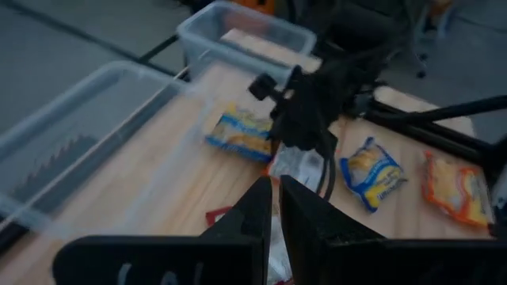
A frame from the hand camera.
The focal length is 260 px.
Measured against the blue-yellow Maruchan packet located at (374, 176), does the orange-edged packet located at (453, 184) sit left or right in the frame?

Right.

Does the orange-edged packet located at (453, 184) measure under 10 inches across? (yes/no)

Yes.

